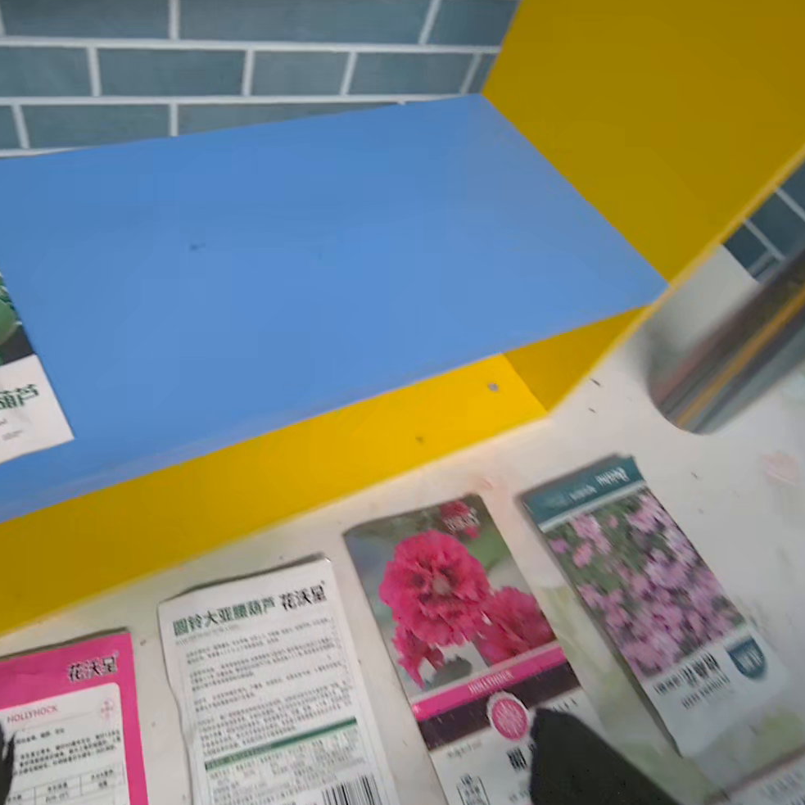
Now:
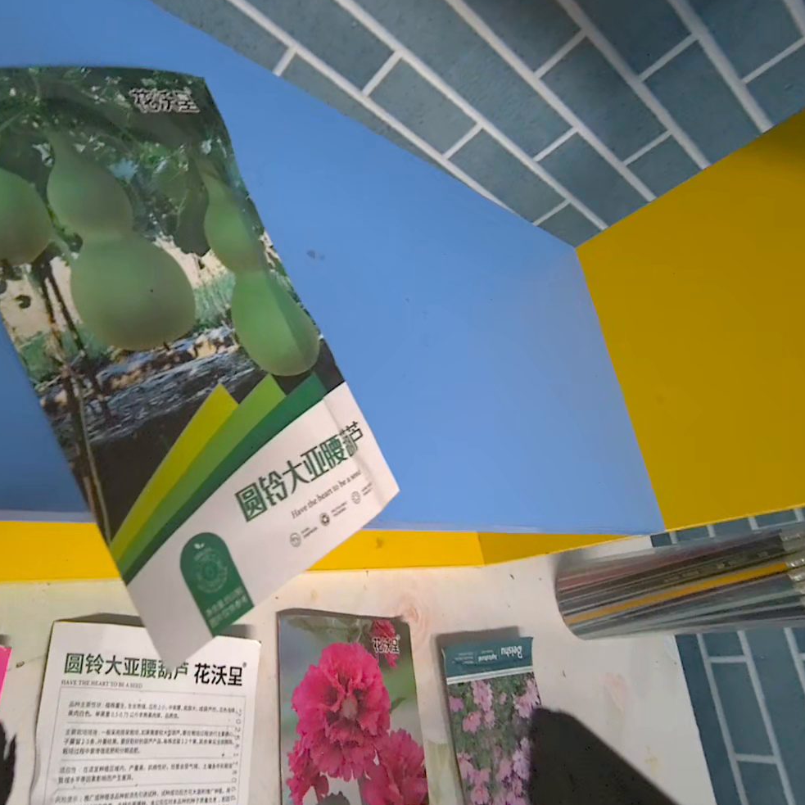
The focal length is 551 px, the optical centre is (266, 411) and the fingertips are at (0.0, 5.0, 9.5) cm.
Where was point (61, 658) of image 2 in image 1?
[170, 627]
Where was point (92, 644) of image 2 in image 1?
[189, 609]
